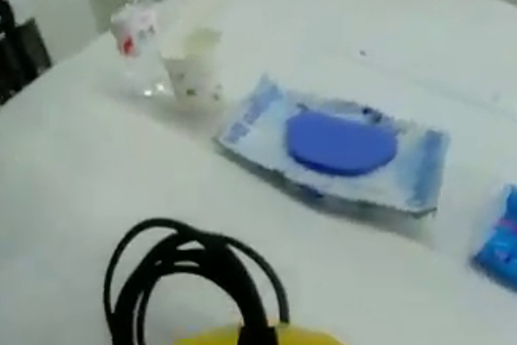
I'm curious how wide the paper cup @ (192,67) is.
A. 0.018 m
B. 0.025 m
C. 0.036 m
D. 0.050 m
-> D
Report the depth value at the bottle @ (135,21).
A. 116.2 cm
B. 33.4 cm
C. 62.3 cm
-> B
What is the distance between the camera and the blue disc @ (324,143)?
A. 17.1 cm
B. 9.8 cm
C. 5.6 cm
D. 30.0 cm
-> D
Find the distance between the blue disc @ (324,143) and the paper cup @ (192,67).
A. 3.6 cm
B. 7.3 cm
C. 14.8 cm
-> C
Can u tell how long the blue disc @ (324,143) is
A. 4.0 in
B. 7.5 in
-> A
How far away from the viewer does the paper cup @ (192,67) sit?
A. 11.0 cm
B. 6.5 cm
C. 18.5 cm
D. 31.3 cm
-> D
